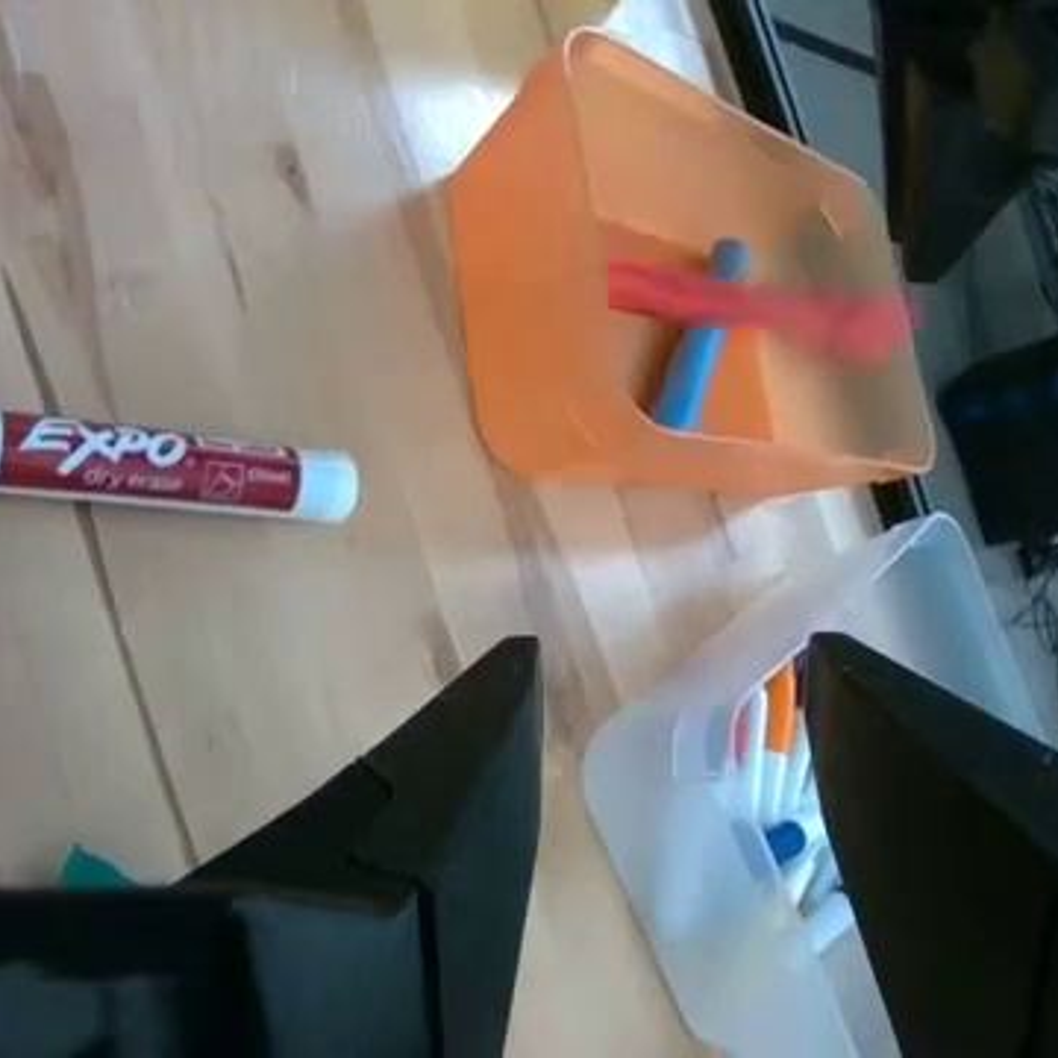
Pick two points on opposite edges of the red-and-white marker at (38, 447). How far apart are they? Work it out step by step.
Real span ≈ 1.6 cm
Opposite edges: (34, 494), (42, 415)
Span in the image = √((42 - 34)² + (494 - 415)²) = 79 px
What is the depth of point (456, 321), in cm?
30.5
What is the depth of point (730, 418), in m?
0.403
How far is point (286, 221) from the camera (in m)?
0.268
